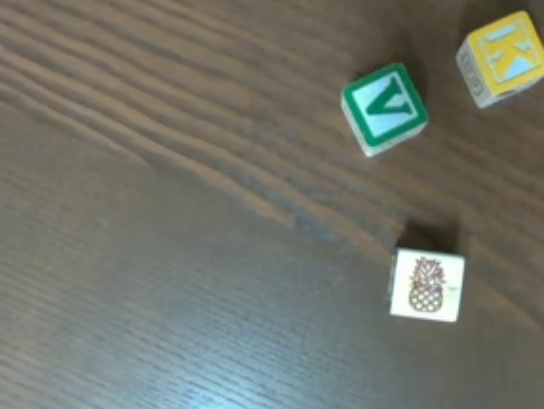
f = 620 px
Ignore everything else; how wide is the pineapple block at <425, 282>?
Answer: About 31 mm
